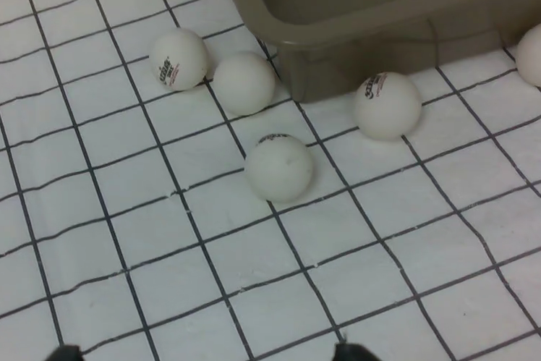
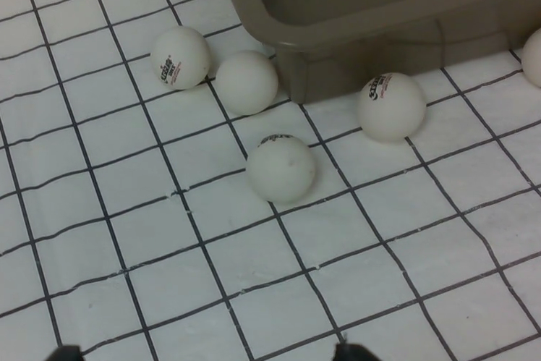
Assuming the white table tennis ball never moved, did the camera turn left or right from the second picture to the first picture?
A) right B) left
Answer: A)
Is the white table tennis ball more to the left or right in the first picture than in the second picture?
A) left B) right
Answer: A)
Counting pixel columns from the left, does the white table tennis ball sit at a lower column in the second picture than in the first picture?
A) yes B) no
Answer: B)
